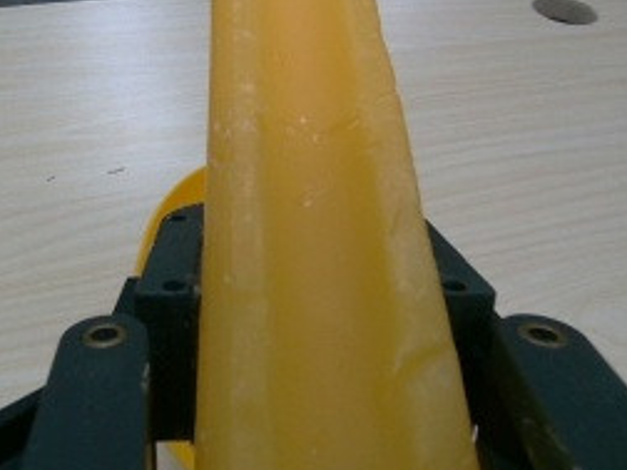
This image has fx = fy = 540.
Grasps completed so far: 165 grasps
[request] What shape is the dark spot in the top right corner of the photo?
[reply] Round or oval
[request] which one is more distant the point at pixel (309,235) or pixel (608,78)
[reply] pixel (608,78)
[request] is pixel (23,46) more distant from the lens than pixel (222,341)
Write 1 for yes and 0 for no.
[reply] 1
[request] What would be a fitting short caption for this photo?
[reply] Gripper holding a yellow-orange bar
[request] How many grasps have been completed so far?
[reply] 165 grasps
[request] Find the distance between pixel (140,197) and the camera. (Unit: inches) Digits only.
[reply] 10.3
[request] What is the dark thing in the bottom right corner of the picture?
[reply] It is part of the gripper, a dark jaw or linkage with a round metal-rimmed hole.
